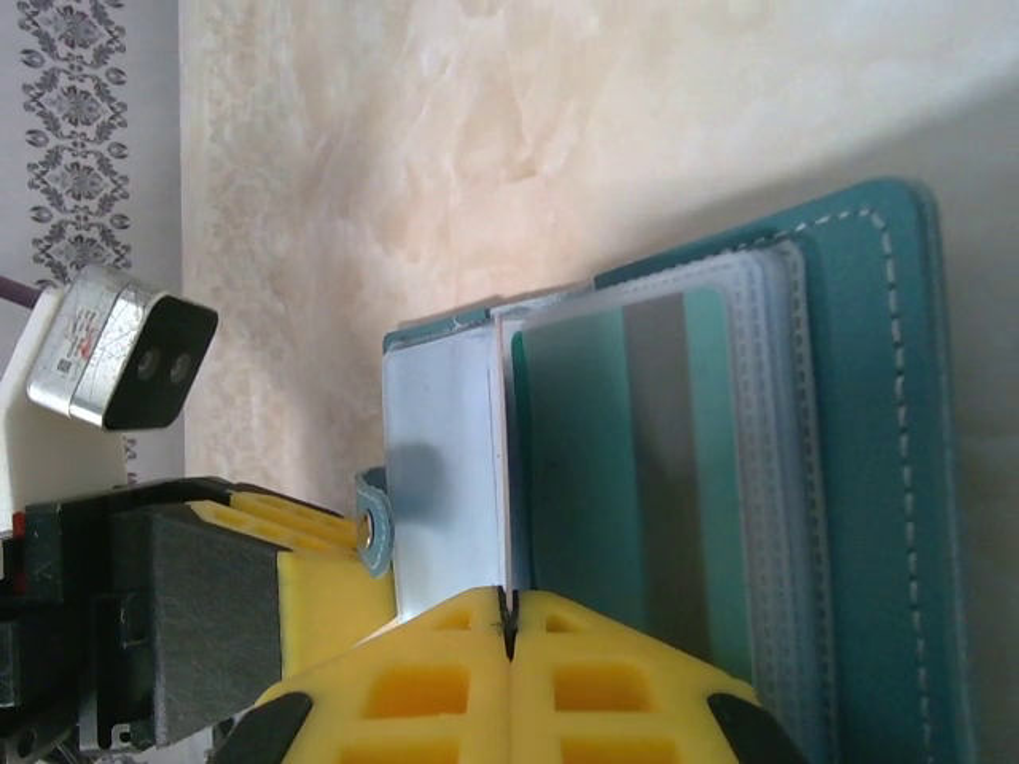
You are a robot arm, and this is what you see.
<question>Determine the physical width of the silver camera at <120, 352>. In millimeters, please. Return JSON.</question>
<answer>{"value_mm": 45}</answer>
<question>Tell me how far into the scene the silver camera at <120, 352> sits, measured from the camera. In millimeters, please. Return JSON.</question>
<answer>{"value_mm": 166}</answer>
